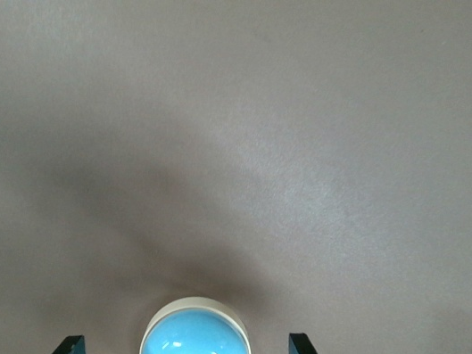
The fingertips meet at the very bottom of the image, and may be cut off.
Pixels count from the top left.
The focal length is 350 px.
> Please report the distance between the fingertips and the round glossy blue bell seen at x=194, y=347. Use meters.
Something like 0.007 m.
